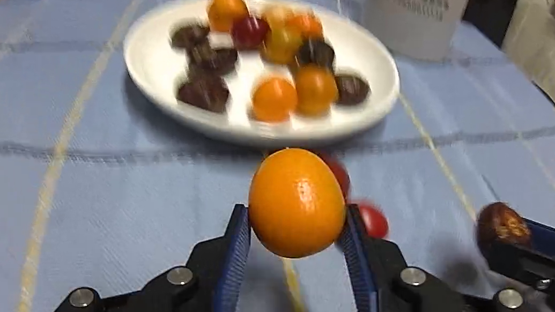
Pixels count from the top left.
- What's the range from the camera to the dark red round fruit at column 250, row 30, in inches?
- 12.3 inches.
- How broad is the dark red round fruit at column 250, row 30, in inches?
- 1.5 inches.
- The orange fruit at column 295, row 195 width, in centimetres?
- 3.4 centimetres.
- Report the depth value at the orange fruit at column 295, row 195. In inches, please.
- 4.4 inches.
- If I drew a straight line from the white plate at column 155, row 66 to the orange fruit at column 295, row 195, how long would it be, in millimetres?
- 223 millimetres.
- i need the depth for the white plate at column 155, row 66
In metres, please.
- 0.276 metres.
